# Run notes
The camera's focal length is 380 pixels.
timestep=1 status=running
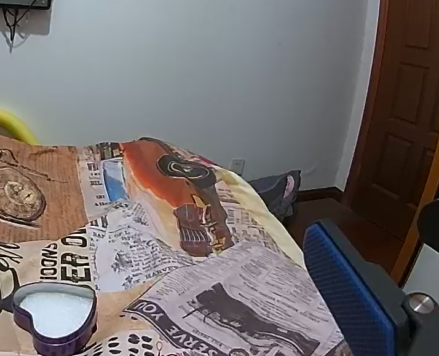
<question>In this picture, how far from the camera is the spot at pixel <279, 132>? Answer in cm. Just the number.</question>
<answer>213.4</answer>
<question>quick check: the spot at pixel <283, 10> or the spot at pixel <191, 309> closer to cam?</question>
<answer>spot at pixel <191, 309></answer>
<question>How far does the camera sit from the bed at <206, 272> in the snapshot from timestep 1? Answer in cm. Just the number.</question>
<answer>54.2</answer>
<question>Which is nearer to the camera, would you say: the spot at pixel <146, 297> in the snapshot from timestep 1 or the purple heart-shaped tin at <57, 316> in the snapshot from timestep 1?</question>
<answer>purple heart-shaped tin at <57, 316> in the snapshot from timestep 1</answer>
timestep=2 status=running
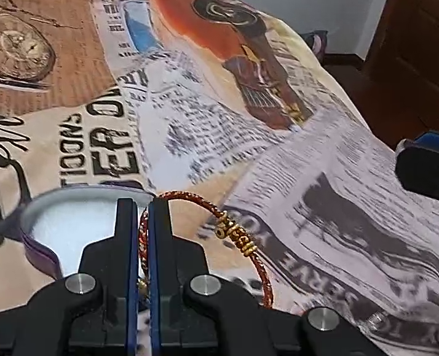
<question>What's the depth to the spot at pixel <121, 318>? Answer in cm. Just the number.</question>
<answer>7.7</answer>
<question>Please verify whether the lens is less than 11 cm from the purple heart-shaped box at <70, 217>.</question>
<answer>no</answer>
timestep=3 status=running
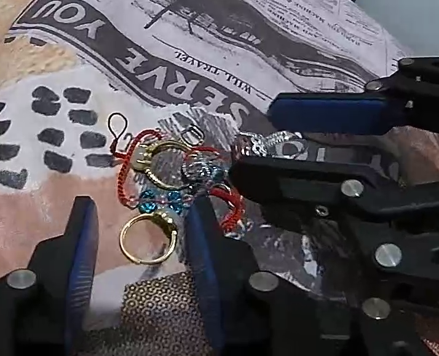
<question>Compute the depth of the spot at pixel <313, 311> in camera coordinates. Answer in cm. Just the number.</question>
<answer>7.6</answer>
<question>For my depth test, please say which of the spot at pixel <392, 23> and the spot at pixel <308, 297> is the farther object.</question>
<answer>spot at pixel <392, 23></answer>
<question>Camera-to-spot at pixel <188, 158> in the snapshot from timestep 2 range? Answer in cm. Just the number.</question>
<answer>35.8</answer>
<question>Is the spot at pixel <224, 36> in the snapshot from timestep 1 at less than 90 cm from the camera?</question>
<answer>no</answer>
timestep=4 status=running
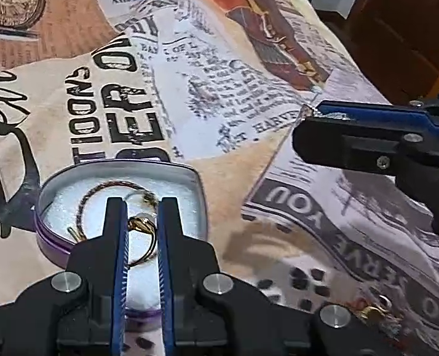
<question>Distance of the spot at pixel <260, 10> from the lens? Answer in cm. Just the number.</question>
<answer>58.7</answer>
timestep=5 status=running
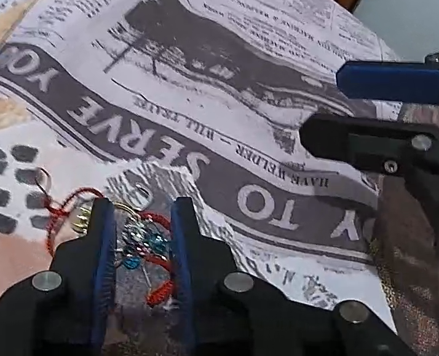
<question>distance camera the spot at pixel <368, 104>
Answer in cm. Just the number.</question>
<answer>22.8</answer>
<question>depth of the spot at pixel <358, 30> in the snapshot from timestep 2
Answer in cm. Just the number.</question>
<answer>213.4</answer>
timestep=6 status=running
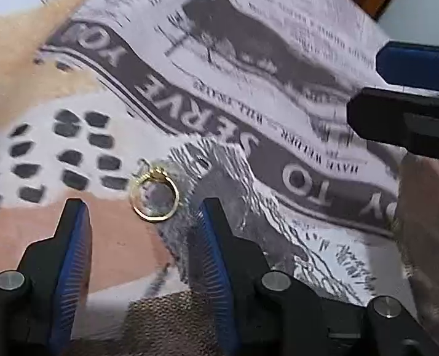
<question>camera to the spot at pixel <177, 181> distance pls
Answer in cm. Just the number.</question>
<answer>16.0</answer>
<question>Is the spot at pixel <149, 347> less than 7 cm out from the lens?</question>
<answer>no</answer>
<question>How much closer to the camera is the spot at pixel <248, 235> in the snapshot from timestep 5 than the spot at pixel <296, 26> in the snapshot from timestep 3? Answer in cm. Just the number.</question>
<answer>12.2</answer>
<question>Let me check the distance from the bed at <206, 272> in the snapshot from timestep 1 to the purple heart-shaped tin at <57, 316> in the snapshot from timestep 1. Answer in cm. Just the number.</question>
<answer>22.5</answer>
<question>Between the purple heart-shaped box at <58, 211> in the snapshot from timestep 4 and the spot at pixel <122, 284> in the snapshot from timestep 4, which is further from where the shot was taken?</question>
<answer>purple heart-shaped box at <58, 211> in the snapshot from timestep 4</answer>
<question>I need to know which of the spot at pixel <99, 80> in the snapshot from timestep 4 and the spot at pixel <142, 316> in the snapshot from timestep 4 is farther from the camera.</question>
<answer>spot at pixel <99, 80> in the snapshot from timestep 4</answer>
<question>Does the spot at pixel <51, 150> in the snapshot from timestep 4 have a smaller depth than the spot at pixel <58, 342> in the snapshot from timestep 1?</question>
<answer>yes</answer>
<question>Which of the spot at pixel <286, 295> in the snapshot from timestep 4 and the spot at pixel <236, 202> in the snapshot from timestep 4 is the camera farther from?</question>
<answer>spot at pixel <236, 202> in the snapshot from timestep 4</answer>
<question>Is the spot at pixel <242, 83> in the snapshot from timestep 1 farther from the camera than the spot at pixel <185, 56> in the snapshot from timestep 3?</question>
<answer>yes</answer>
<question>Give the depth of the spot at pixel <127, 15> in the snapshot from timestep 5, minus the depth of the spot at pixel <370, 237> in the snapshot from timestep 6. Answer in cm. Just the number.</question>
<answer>4.9</answer>
